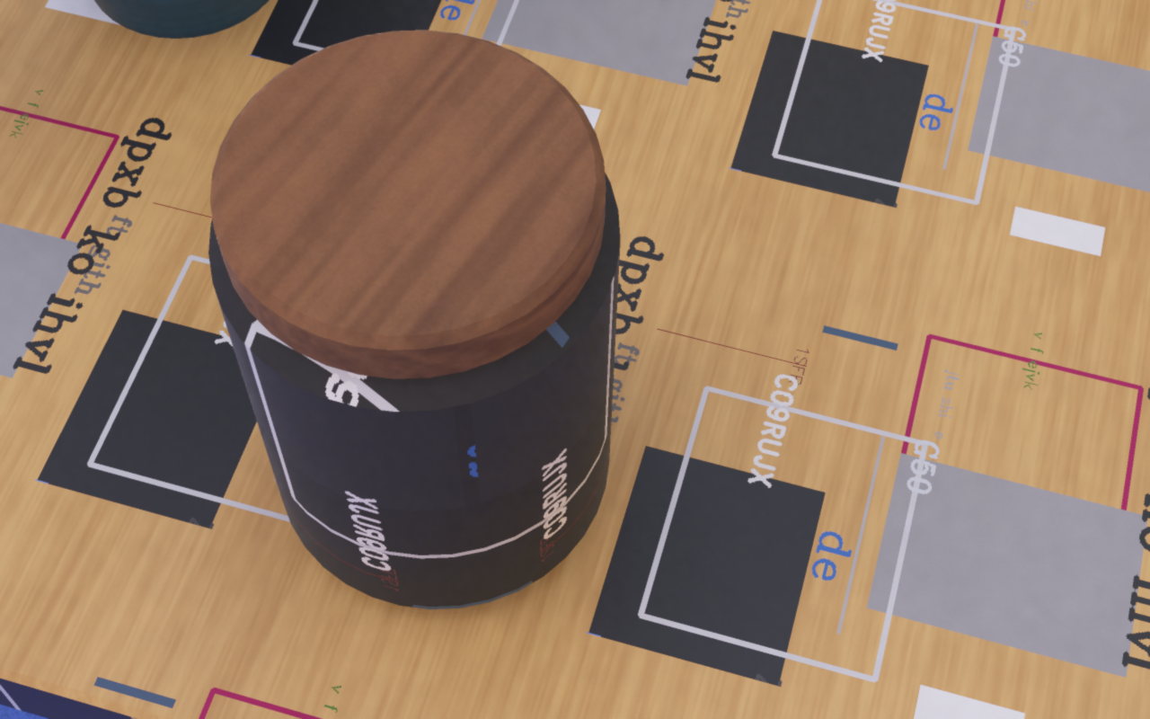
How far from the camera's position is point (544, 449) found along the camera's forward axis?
14.91 inches

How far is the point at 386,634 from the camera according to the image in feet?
1.426

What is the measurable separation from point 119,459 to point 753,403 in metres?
0.170

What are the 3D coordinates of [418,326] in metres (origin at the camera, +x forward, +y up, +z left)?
(0.330, 0.006, 0.030)

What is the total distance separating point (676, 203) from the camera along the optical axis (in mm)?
503

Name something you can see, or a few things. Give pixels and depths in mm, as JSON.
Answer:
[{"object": "jar", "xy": [423, 310], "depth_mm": 332}]

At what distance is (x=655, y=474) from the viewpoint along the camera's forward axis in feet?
1.503

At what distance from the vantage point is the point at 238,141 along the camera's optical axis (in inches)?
13.86

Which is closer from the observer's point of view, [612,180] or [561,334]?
[561,334]

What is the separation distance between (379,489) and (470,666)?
0.075 metres

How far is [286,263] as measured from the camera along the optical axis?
0.337 metres

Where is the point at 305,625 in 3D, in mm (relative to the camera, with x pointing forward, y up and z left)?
(436, -67, 68)

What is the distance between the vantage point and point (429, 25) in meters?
0.537

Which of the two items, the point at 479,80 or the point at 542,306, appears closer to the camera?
the point at 542,306

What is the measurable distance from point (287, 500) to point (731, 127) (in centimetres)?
18.3

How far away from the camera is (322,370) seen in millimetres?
344

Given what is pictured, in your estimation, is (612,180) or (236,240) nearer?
(236,240)

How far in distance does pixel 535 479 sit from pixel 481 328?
0.066 m
